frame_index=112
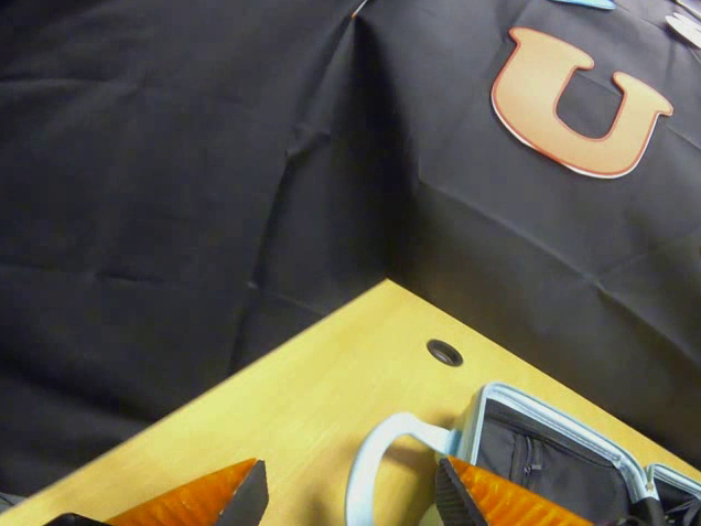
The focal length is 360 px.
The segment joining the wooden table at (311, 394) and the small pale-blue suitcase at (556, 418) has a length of 8.3 inches.
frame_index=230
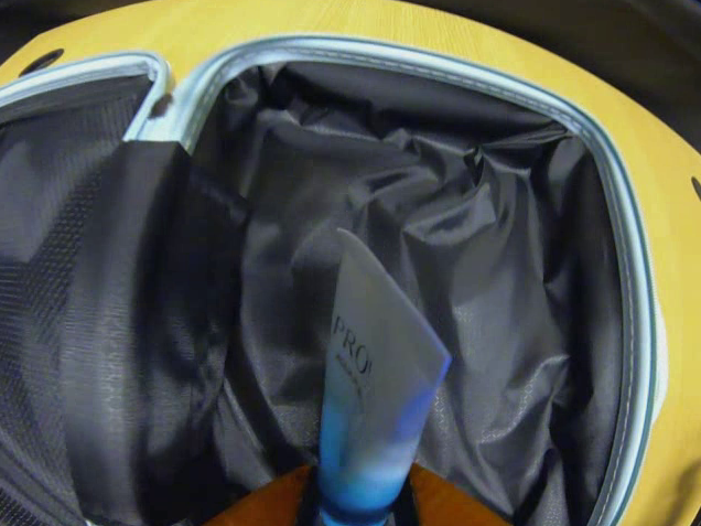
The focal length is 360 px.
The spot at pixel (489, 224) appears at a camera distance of 7.5 inches.
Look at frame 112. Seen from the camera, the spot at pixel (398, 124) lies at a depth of 20.3 inches.
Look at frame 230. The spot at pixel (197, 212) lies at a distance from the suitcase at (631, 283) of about 7.6 inches.
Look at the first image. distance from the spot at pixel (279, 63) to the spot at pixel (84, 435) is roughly 30.5 inches
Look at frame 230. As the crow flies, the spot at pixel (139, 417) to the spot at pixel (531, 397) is 7.4 inches.
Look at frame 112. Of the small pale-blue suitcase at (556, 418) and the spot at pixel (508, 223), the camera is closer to the small pale-blue suitcase at (556, 418).
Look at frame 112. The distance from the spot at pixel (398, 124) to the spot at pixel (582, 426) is 20.5 inches.
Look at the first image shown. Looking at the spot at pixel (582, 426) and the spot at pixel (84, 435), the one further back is the spot at pixel (84, 435).
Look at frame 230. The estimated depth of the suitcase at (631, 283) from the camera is 5.2 inches.
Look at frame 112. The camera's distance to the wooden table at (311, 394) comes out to 9.4 inches.
